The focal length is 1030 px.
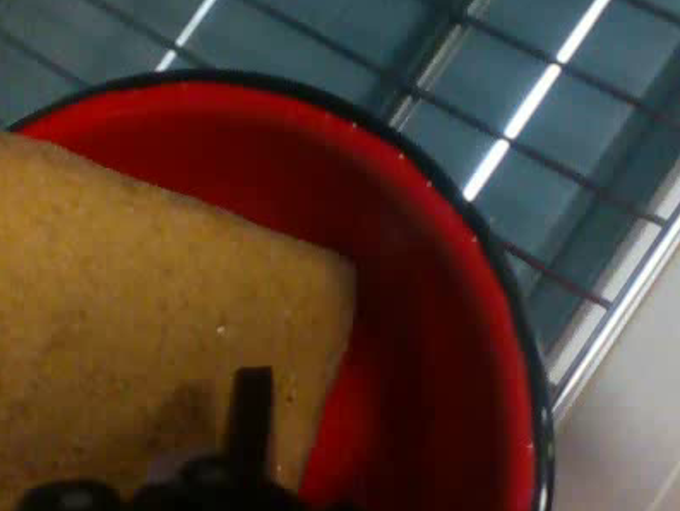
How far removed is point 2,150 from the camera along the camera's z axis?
225 millimetres

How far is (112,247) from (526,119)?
5.44 inches

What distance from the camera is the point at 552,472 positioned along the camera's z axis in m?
0.191

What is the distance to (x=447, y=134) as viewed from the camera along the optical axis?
0.312 meters

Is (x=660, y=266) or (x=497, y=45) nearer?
(x=660, y=266)

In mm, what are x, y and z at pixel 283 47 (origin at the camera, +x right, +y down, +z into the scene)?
(-19, -70, 345)

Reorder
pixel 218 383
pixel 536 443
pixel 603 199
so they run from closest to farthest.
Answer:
pixel 536 443, pixel 218 383, pixel 603 199

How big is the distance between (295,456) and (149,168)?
75 mm

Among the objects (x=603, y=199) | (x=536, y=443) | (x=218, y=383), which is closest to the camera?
(x=536, y=443)

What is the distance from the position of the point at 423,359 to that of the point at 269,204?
5.2cm

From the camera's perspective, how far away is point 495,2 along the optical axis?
326mm

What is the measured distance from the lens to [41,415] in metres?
0.215

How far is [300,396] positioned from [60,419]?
0.173ft

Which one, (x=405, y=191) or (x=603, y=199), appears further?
(x=603, y=199)

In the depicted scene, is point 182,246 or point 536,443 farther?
point 182,246

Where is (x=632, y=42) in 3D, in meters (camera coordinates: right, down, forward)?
(0.086, -0.063, 0.305)

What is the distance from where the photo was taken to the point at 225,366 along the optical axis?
231 millimetres

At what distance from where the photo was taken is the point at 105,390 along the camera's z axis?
0.221 meters

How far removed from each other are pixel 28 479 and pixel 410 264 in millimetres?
90

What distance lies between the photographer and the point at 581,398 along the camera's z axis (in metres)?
0.250

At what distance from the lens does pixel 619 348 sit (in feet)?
0.826

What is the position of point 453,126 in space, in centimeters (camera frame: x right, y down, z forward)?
(3.4, -3.9, 31.2)
